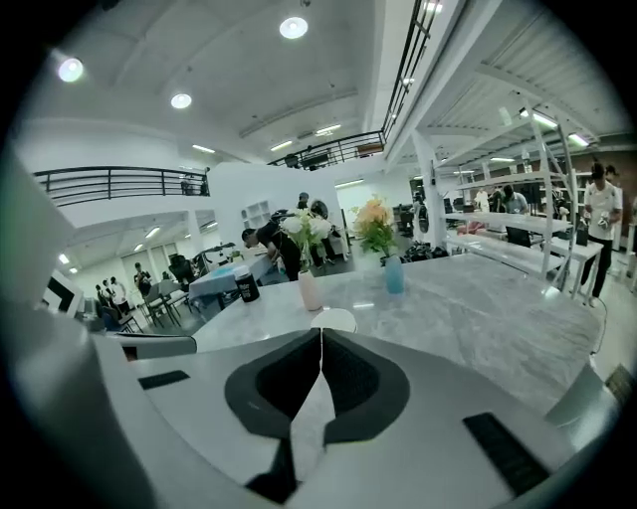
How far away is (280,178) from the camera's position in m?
3.528

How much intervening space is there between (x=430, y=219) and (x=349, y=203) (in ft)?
9.867

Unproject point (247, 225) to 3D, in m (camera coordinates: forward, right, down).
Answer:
(3.840, -2.051, -0.867)

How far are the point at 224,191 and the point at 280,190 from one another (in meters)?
1.754

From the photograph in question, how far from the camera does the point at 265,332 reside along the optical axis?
0.393 metres

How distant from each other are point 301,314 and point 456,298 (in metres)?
0.455

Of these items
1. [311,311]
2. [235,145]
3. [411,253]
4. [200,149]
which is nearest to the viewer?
[311,311]

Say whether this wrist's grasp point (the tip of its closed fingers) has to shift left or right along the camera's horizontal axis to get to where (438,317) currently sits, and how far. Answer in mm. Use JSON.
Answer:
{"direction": "right", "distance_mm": 280}

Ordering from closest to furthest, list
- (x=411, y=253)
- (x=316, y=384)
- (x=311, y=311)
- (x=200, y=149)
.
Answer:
(x=316, y=384) → (x=311, y=311) → (x=411, y=253) → (x=200, y=149)

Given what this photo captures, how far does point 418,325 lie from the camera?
28.8 centimetres

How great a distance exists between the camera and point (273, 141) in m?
4.988

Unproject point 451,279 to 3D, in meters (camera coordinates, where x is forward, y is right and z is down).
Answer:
(0.410, 0.433, 0.078)

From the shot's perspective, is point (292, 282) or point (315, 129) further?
point (315, 129)

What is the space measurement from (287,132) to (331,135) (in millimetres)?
1768

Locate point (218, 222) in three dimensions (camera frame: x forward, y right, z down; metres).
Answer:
(3.904, -3.079, -1.028)

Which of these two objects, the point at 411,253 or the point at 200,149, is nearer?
the point at 411,253

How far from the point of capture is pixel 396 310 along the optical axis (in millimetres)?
363

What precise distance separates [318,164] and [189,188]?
4.178 m

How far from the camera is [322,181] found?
11.648 feet

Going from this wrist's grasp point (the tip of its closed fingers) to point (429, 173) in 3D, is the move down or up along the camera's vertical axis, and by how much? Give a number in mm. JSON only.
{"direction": "up", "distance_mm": 1507}

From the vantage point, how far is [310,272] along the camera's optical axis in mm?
450

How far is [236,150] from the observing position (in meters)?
4.728

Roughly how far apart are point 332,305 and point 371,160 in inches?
202.71

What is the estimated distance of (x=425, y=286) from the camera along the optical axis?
0.425 metres

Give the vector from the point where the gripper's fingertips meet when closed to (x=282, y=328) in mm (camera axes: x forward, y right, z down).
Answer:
(293, -107, 153)

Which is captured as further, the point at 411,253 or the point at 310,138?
the point at 310,138

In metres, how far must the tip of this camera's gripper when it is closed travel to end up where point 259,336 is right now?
0.365
